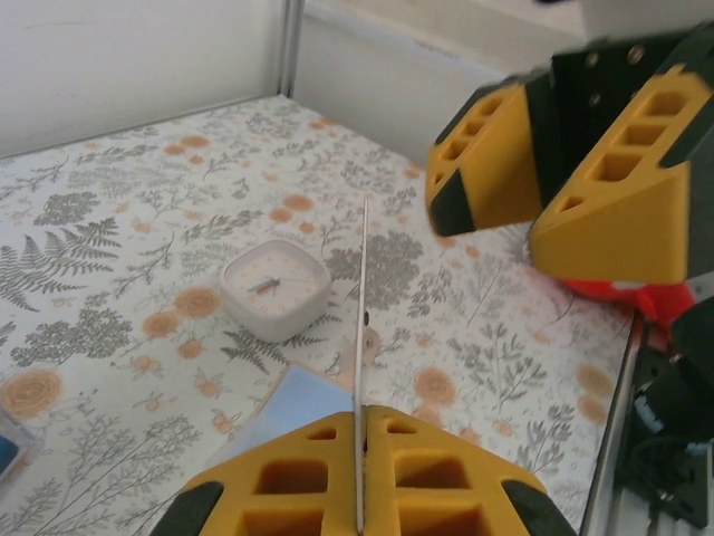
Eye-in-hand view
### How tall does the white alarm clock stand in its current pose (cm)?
It's 4.5 cm tall.

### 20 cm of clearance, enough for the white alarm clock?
yes

